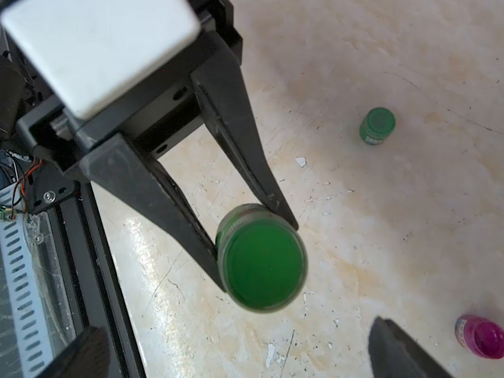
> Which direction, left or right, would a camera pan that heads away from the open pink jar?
left
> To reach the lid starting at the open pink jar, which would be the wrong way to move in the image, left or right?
right
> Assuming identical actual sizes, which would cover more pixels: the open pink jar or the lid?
the lid
